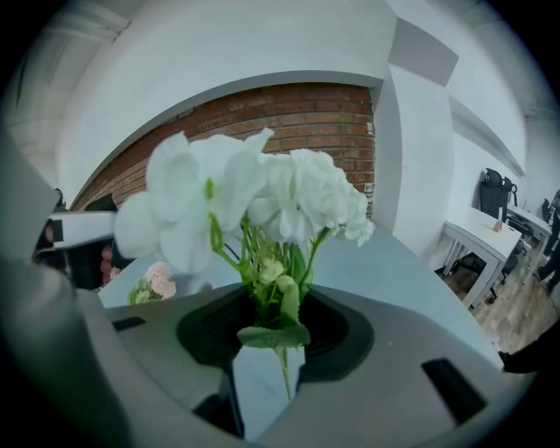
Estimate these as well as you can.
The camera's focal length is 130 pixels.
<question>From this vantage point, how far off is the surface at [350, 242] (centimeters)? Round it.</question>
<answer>44</answer>
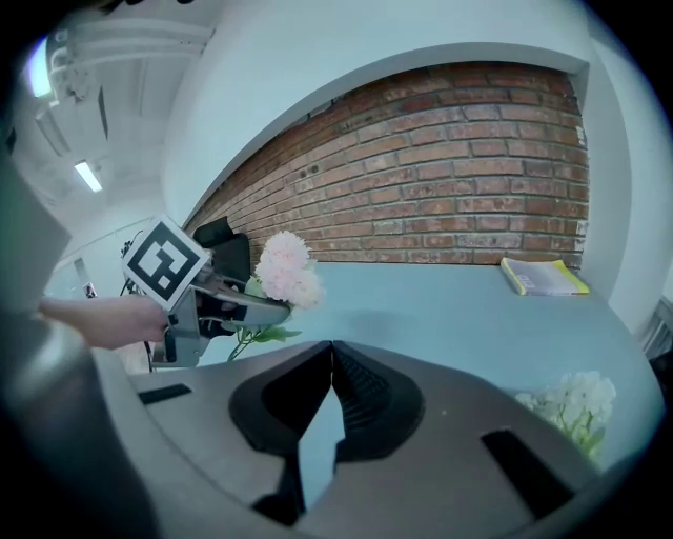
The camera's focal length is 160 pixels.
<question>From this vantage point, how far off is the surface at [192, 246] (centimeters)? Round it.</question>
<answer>11</answer>
